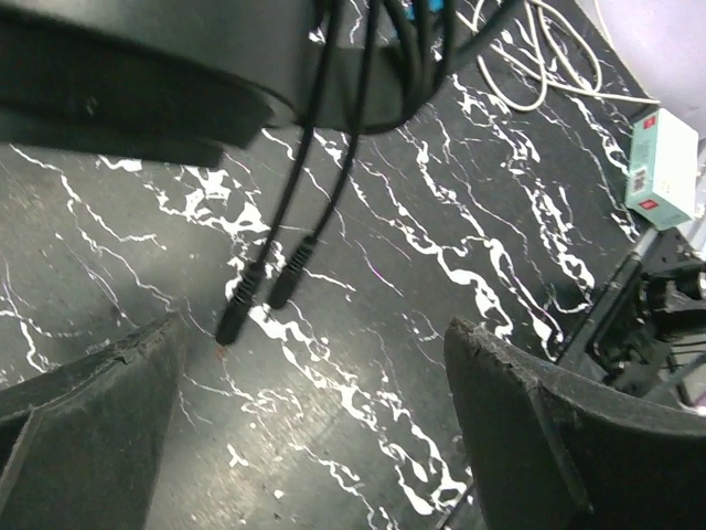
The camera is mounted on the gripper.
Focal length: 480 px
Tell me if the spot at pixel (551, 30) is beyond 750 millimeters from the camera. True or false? false
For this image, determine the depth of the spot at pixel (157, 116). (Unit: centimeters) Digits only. 6.6
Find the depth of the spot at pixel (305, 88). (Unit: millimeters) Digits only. 96
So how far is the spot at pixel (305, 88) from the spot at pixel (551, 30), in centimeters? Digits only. 53.2
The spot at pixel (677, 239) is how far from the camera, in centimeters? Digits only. 51.6
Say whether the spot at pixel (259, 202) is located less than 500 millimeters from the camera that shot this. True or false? true
